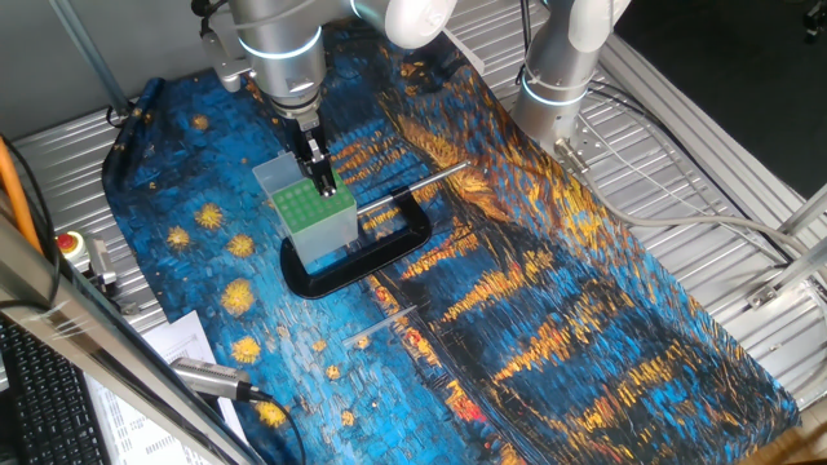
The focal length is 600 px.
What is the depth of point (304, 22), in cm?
68.6
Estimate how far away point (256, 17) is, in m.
0.657
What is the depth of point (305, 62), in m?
0.732
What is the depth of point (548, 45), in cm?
101.6
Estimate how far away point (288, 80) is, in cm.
74.4
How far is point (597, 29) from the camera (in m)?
0.956
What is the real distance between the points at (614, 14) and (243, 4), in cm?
59.8
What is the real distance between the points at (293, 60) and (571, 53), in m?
0.505
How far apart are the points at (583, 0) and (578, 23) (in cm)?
4.1
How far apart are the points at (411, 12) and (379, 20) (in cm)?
4.3
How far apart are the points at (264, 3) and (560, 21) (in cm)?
52.1
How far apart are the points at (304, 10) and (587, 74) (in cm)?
58.2
